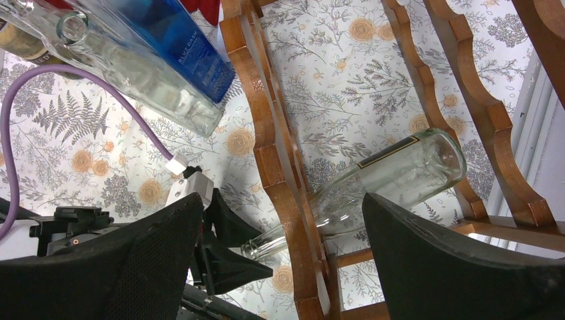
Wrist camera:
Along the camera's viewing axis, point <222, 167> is 46.5 centimetres out.
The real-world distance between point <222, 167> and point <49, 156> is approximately 33.1 centimetres.
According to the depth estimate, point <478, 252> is 7.2 centimetres from the camera.
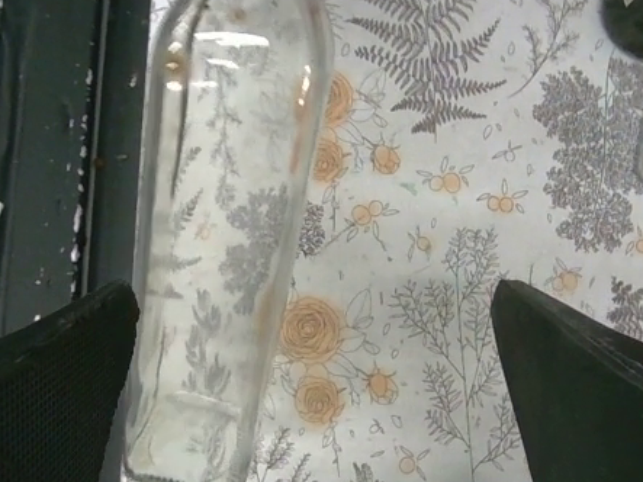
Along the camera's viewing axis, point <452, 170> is 39.7 centimetres out.
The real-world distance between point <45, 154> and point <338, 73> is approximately 19.3 centimetres.
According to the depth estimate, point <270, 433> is 37.5 centimetres from the camera.
